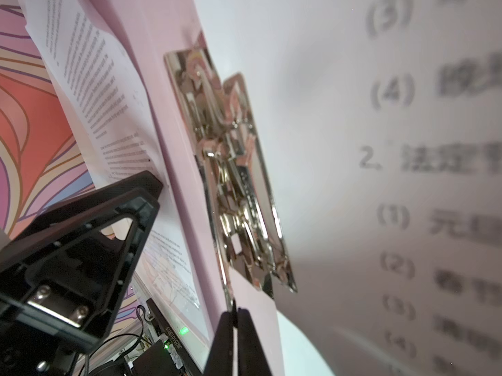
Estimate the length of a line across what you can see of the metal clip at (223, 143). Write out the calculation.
Physical size: about 9.0 cm
Edge pixels: (198, 47), (263, 291)
Size in pixels = sqrt((263 - 198)^2 + (291 - 47)^2) = 253 px
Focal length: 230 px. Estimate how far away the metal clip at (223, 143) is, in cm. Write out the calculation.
Distance from the camera = focal length * physical size / size in pixels = 230 * 9.0 / 253 = 8.2 cm
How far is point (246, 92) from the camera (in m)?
0.063
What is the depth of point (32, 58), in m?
0.401
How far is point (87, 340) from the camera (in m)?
0.128
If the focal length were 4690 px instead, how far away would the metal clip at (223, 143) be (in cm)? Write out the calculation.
Distance from the camera = focal length * physical size / size in pixels = 4690 * 9.0 / 253 = 166.8 cm
